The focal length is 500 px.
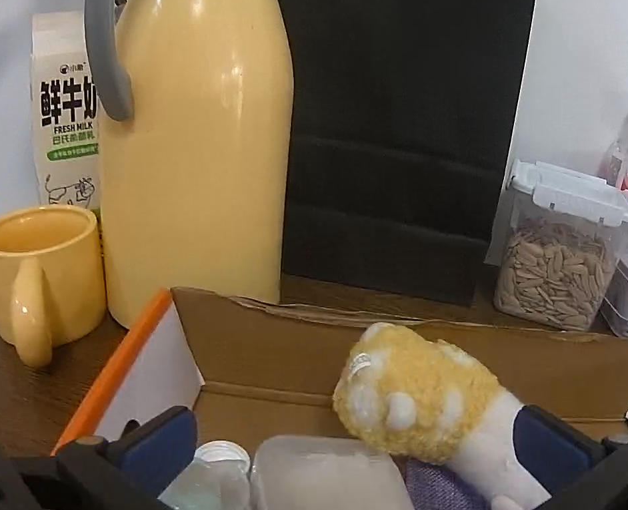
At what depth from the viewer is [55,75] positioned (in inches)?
14.41

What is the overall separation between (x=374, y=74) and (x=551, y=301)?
247 millimetres

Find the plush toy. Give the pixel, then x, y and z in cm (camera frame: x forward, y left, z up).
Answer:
[420,409], at (19.0, -4.2, -6.2)

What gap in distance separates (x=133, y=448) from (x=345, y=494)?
0.106 m

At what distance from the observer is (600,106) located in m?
0.444

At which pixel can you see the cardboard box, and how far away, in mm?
[271, 351], 282 mm

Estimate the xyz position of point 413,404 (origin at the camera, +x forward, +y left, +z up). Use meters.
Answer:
(0.187, -0.039, -0.059)

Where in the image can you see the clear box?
[333,493]

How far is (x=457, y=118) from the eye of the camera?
38.0 cm

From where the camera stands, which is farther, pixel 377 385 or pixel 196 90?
pixel 196 90

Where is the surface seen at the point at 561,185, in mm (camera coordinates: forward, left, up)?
(385, -209, 62)

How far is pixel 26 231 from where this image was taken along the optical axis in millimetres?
347

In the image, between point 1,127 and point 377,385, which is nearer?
point 377,385

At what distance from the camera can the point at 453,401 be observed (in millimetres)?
204

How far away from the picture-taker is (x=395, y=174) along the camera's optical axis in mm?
411

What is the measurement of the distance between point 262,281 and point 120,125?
0.151 m

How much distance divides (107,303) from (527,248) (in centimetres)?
34.4

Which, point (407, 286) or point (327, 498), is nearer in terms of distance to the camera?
point (327, 498)

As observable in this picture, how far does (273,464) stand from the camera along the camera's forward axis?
0.190 meters

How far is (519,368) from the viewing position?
27.4cm
